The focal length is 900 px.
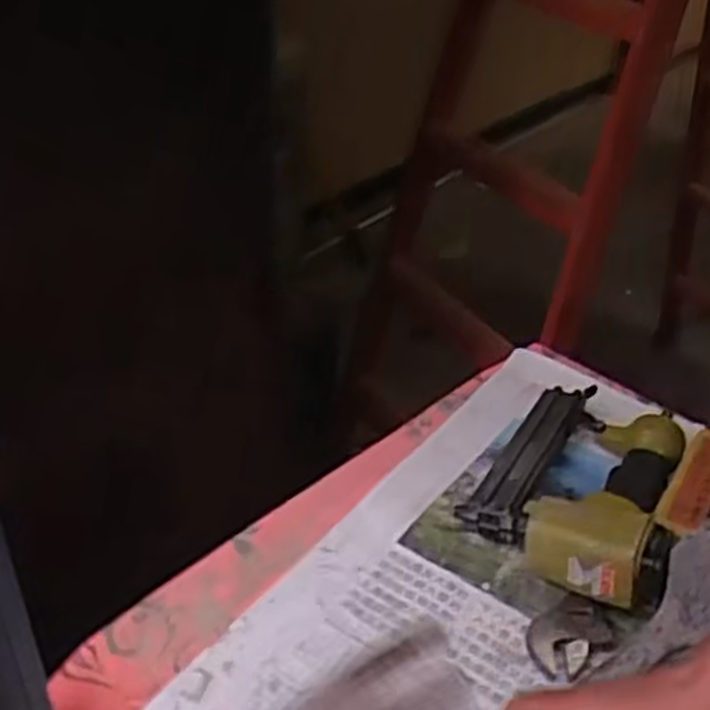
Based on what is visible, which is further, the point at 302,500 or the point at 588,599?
the point at 302,500

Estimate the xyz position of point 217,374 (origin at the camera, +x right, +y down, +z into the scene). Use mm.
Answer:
(-240, 34, 1588)

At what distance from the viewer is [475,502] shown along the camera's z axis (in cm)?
76.9

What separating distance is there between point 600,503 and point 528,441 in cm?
14.0

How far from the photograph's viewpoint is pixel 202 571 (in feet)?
2.382

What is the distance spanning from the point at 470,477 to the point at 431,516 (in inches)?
2.41

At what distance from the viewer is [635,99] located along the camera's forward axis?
59.29 inches

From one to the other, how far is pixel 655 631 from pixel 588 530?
0.086 metres

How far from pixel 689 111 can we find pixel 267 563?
2.148 metres

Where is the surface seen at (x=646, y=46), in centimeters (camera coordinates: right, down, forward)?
(45.0, -47.5, 136.7)

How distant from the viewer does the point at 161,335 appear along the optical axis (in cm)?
147.8

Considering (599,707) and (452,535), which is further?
(452,535)

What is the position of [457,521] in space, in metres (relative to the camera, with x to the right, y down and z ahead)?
(0.089, 0.144, 0.783)

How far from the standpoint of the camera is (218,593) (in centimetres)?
71.4

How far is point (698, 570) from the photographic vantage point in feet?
2.282

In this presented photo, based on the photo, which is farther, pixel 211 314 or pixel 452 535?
pixel 211 314

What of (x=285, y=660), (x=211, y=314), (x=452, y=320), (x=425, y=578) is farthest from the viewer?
(x=452, y=320)

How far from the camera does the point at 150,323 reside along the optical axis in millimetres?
1453

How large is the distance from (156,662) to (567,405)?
456 mm

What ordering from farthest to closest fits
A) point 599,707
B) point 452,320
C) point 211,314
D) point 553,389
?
1. point 452,320
2. point 211,314
3. point 553,389
4. point 599,707

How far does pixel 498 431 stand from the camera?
2.981 feet

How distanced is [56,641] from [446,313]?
3.061 ft

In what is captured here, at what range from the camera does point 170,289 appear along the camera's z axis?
1407 mm
